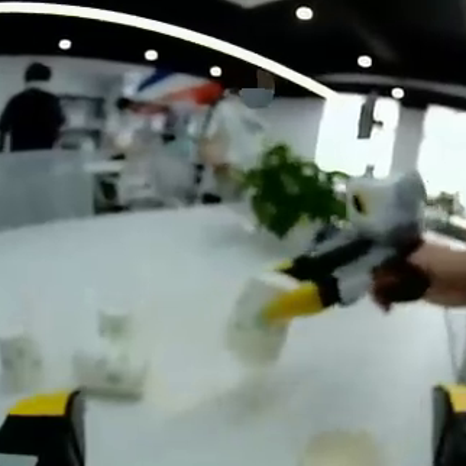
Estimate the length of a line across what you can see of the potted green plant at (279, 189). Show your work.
True span ≈ 31.0 cm
Opposite edges: (245, 173), (339, 219)
Span in pixels = √((339 − 245)² + (219 − 173)²) = 105 px
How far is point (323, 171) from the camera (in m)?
0.86
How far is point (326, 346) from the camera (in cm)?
49.8
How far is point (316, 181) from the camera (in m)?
0.82
